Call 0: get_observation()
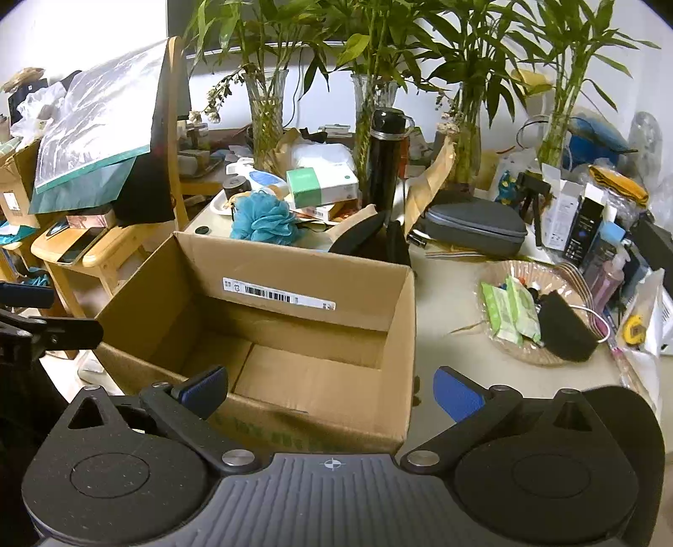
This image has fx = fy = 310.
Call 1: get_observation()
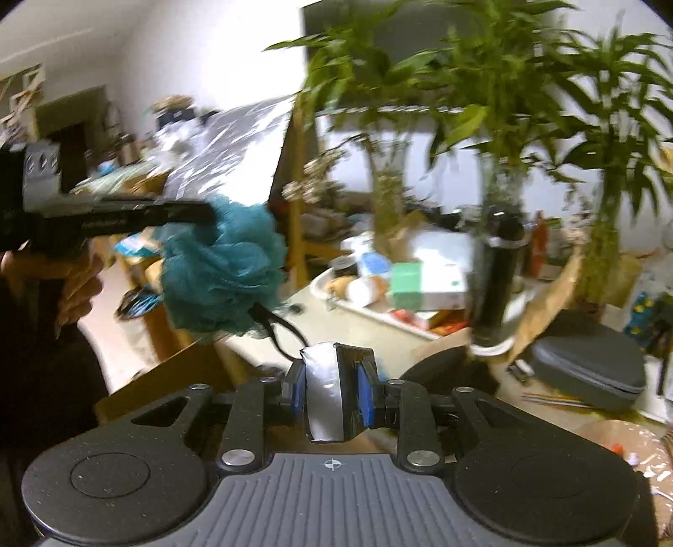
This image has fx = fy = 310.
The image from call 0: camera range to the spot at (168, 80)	645mm
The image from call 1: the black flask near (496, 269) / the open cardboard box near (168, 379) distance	459mm
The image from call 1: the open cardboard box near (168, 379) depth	299mm
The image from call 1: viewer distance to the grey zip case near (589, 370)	319mm
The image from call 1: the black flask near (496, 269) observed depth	427mm
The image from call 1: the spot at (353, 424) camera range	113mm
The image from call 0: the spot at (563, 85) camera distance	469mm
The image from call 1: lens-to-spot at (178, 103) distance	1541mm
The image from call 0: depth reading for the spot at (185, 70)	730mm
